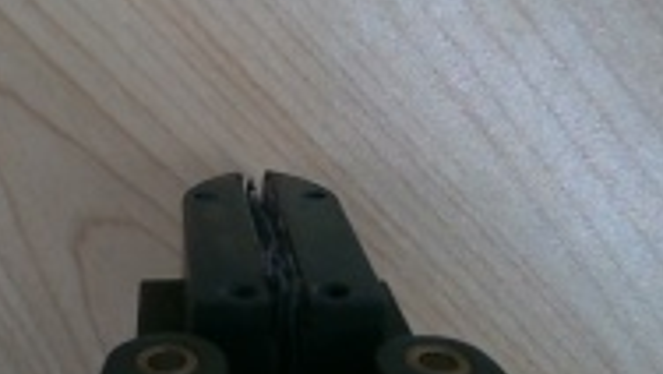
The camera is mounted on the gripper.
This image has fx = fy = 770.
Work out how far the point at (x=79, y=121) is from the point at (x=111, y=82). Give it in m.

0.008 m

dist the point at (x=548, y=252) to the point at (x=308, y=329)?
1: 0.036 m
2: 0.058 m
3: 0.022 m

2

Which lies at the greater depth: the point at (x=576, y=213) or the point at (x=308, y=255)?
1: the point at (x=308, y=255)
2: the point at (x=576, y=213)

2

i need the depth for the point at (x=79, y=121)
1: 0.067 m
2: 0.116 m

2

Let me know the depth of the point at (x=548, y=252).
1: 0.124 m
2: 0.365 m
3: 0.213 m
4: 0.073 m

1

